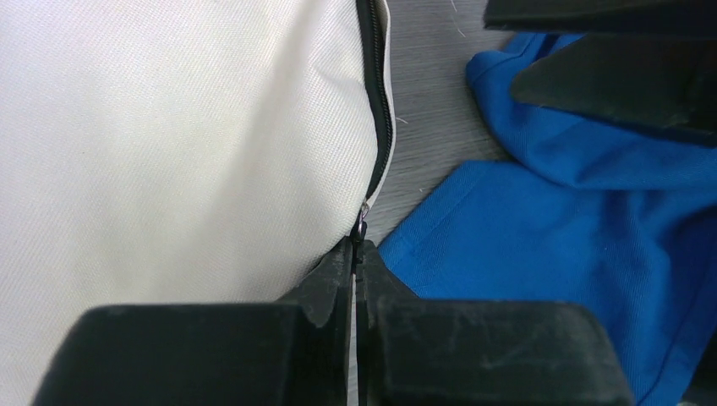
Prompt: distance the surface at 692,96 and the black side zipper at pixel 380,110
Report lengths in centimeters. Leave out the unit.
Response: 12.4

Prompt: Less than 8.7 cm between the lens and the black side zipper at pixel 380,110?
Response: no

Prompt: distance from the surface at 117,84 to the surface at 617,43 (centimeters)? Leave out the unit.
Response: 22.9

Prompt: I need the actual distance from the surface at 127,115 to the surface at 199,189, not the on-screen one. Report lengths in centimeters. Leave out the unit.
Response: 4.9

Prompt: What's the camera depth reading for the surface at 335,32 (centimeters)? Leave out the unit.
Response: 16.6

